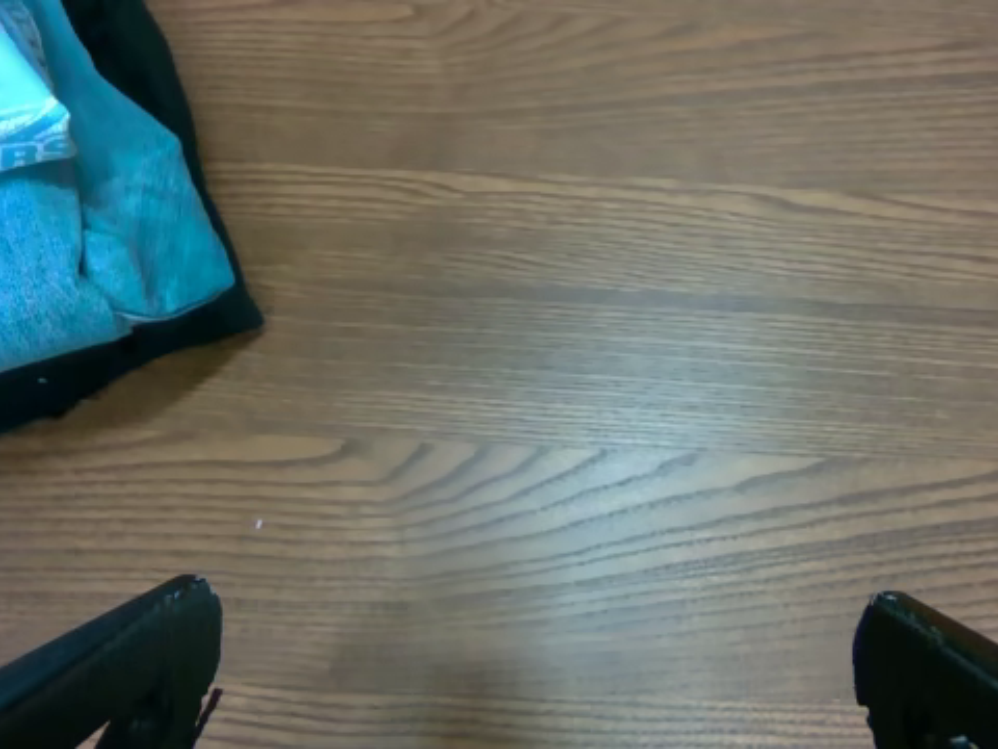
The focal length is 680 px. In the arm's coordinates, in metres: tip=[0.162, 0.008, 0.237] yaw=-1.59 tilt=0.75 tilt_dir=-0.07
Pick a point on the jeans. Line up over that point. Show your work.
Jeans: at (1, 292)
Where the gripper would land: (510, 590)
Offset right in the image ~ -0.183 m
Offset up in the image ~ 0.099 m
Image right, in the arm's axes = (cos(yaw), sin(yaw)) = (cos(-1.59), sin(-1.59)) = (-0.019, -1.000)
Image up, in the arm's axes = (-sin(yaw), cos(yaw)) = (1.000, -0.019)
Move = offset right * image right + offset up * image up = -0.183 * (-0.019, -1.000) + 0.099 * (1.000, -0.019) = (0.102, 0.181) m
Target = tip + move = (0.162, 0.008) + (0.102, 0.181) = (0.264, 0.189) m
Distance to move = sqrt(0.102**2 + 0.181**2) = 0.208 m
Lined up to begin with (within 0.02 m)? 0.208 >= 0.02, so no
